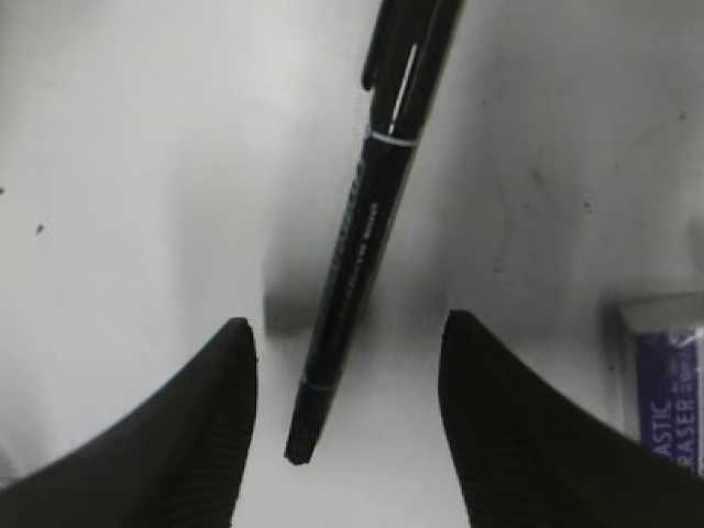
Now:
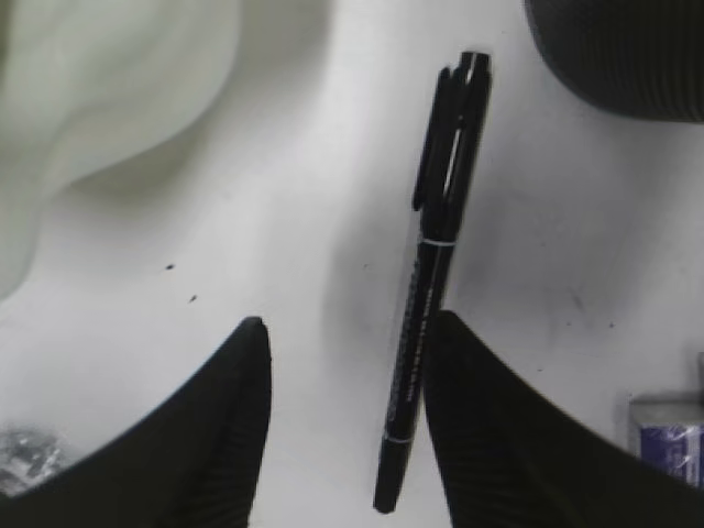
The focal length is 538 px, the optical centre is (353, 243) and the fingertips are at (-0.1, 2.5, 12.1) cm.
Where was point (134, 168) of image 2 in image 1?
out of view
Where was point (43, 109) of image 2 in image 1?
out of view
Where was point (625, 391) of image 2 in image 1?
[611, 288]
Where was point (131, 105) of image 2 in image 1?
out of view
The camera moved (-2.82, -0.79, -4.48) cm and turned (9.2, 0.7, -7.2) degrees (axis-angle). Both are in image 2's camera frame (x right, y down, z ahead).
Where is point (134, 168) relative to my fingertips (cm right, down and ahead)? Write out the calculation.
Same point in image 1: out of view, so can't triangulate
Depth ~ 16.4 cm
Right of the camera = (x - centre x) * depth / focal length = (134 - 353) * 16.4 / 538 = -6.7 cm
Down from the camera = (y - centre y) * depth / focal length = (168 - 243) * 16.4 / 538 = -2.3 cm
From the fingertips = (right, down, depth) - fingertips = (-6.7, -2.3, 16.4) - (-0.1, 2.5, 12.1) = (-6.6, -4.8, 4.3) cm
Between the fingers? no
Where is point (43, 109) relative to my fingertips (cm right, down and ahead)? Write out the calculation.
Same point in image 1: out of view, so can't triangulate
Depth ~ 16.8 cm
Right of the camera = (x - centre x) * depth / focal length = (43 - 353) * 16.8 / 538 = -9.7 cm
Down from the camera = (y - centre y) * depth / focal length = (109 - 243) * 16.8 / 538 = -4.2 cm
From the fingertips = (right, down, depth) - fingertips = (-9.7, -4.2, 16.8) - (-0.1, 2.5, 12.1) = (-9.6, -6.7, 4.7) cm
Between the fingers? no
